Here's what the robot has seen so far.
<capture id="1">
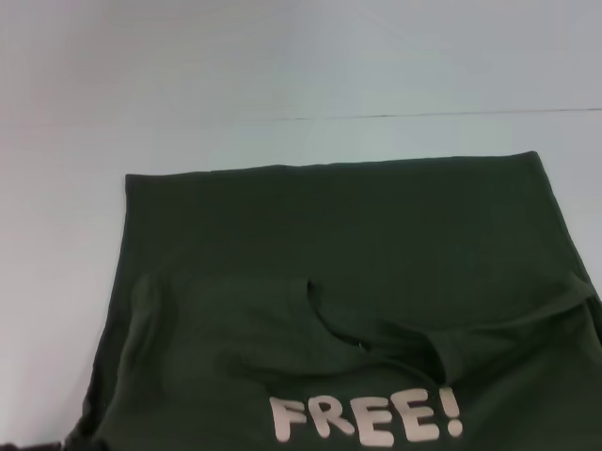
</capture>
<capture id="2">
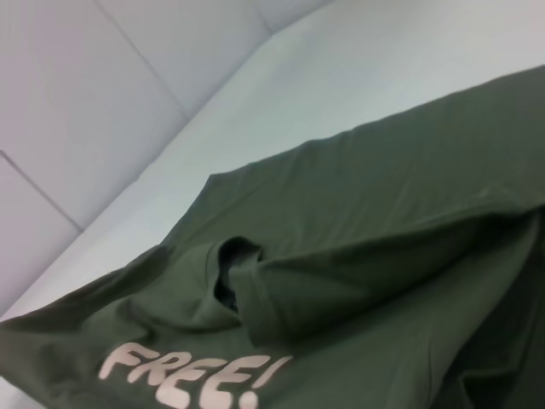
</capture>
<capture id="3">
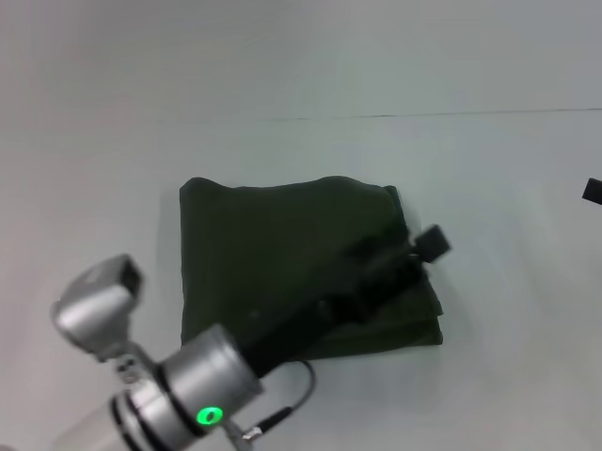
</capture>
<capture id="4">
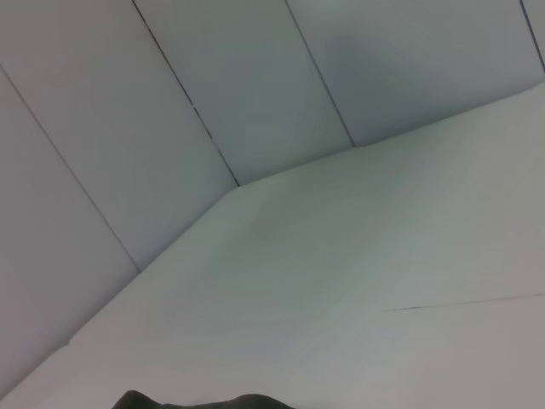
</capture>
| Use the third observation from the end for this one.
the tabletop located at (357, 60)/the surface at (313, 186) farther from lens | The tabletop located at (357, 60) |
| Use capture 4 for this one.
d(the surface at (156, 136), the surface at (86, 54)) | 9.0 in |
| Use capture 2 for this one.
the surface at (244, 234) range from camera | 21.5 in |
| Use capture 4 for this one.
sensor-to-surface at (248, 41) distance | 44.4 in |
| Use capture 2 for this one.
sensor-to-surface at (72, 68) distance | 41.6 in |
